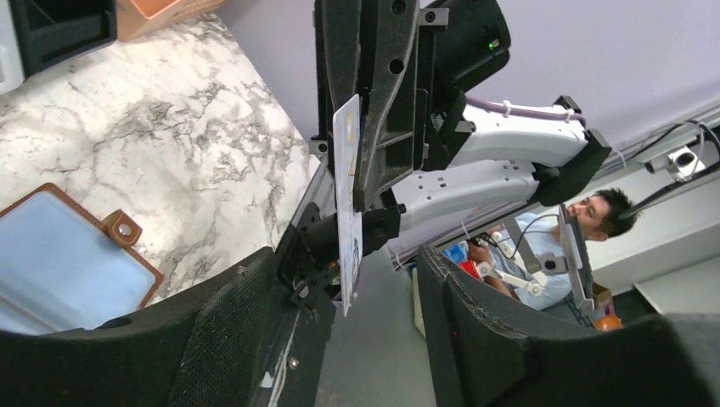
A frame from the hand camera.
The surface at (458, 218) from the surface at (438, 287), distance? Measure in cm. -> 73.6 cm
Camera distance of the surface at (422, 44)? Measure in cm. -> 22.4 cm
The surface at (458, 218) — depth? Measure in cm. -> 82.4 cm
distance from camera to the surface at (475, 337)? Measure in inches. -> 3.1 in
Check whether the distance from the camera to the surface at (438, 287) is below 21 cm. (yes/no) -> Yes
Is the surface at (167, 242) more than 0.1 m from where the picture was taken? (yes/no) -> Yes
